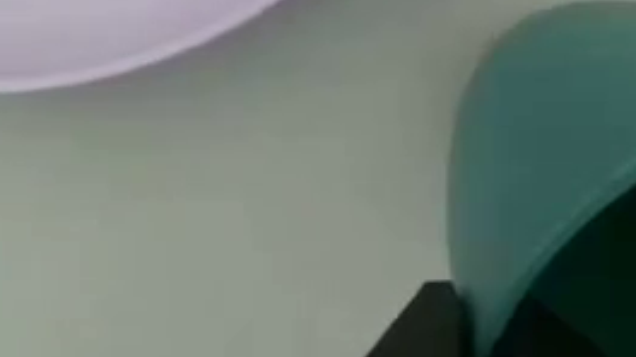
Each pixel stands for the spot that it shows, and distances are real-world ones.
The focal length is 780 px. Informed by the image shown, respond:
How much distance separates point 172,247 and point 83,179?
29 mm

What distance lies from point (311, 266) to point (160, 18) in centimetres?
7.4

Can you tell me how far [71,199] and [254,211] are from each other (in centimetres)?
4.9

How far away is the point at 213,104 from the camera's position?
203 mm

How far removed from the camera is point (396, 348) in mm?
82

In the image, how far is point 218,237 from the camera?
21.0 cm

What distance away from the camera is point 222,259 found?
212mm

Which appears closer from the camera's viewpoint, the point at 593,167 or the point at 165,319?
the point at 593,167

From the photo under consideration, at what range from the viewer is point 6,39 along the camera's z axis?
198 mm

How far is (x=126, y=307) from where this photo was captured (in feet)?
0.716

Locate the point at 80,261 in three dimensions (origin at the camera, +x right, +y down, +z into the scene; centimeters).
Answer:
(-6.3, 2.2, 21.7)

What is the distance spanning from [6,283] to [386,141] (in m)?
0.112

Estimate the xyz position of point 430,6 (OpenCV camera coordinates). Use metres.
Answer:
(0.028, -0.042, 0.191)

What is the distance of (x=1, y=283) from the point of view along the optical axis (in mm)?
221

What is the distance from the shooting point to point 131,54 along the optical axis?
19.0cm

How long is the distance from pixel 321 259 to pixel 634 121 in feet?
0.423

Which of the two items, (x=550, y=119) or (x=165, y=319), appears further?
(x=165, y=319)

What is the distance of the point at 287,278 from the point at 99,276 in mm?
51

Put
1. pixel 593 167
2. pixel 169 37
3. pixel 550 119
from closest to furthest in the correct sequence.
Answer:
1. pixel 593 167
2. pixel 550 119
3. pixel 169 37

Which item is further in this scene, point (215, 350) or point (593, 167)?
point (215, 350)

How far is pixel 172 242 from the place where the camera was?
212 mm

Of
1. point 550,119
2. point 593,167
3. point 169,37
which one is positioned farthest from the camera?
point 169,37

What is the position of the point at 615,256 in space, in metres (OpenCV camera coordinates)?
(0.066, 0.017, 0.170)
